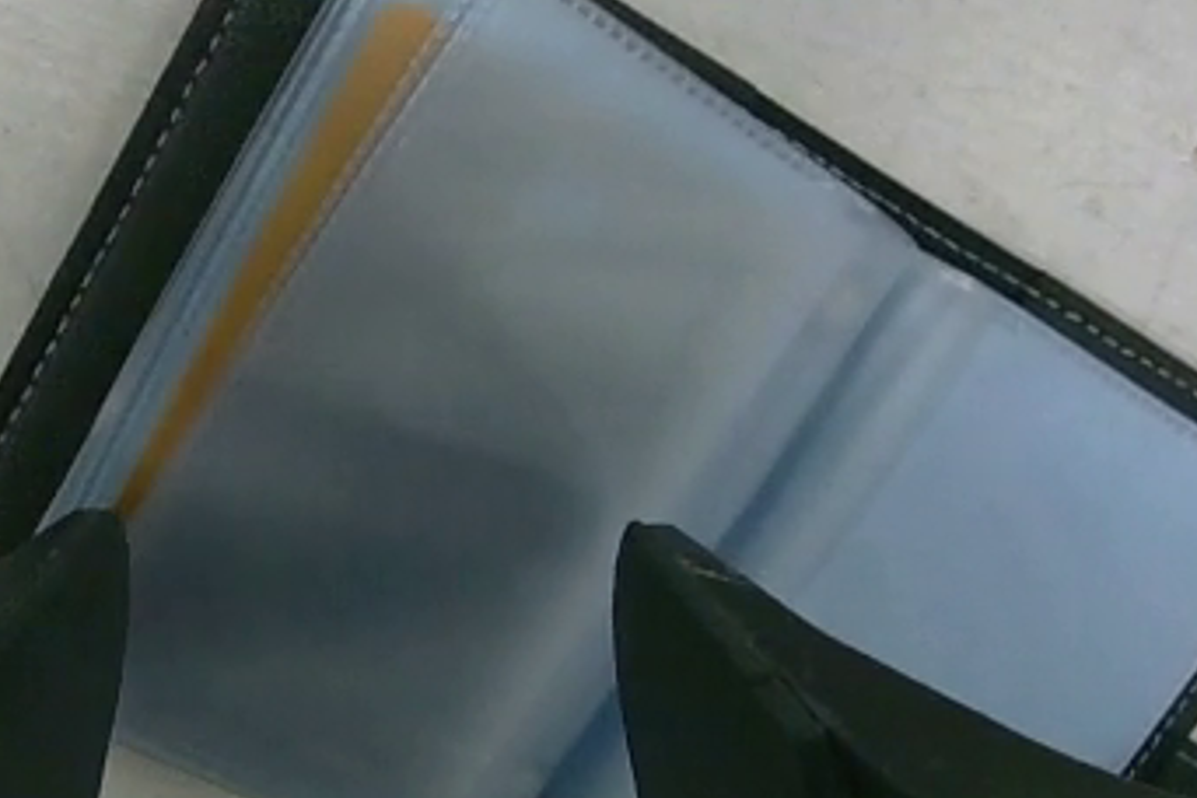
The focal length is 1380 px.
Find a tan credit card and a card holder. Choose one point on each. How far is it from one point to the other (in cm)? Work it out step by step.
Tan credit card: pixel (369, 92), depth ≈ 14.6 cm
Card holder: pixel (453, 278), depth ≈ 15.2 cm
Difference across the image ≈ 2.1 cm
Depth difference = 15.2 − 14.6 = 0.6 cm
Straight-line distance = √(difference across the image² + depth difference²) = √(2.1² + 0.6²) = 2.2 cm
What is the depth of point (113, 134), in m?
0.153
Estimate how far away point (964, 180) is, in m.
0.166
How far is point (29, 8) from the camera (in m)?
0.148
